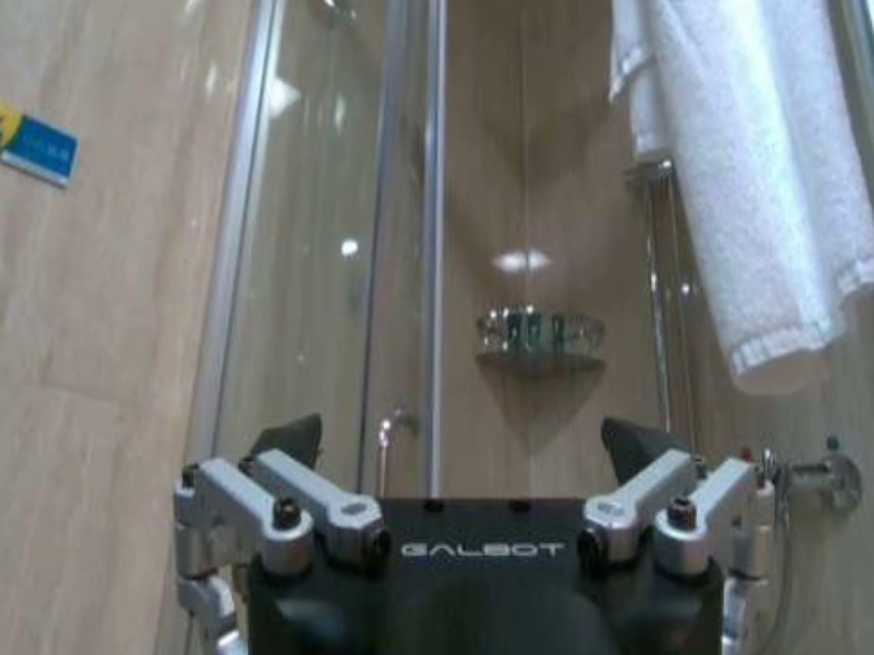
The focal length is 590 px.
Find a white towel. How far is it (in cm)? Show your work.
Location: (735, 67)
Edges: (631, 98), (834, 54)
Apparent span = √((834 − 631)² + (98 − 54)²) = 208 px
Physical span ≈ 19.6 cm
Distance from the camera = focal length × physical span / apparent span = 590 × 19.6 / 208 = 55.6 cm
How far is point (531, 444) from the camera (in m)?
1.429
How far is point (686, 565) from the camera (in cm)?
11.5
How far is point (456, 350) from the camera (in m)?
1.318
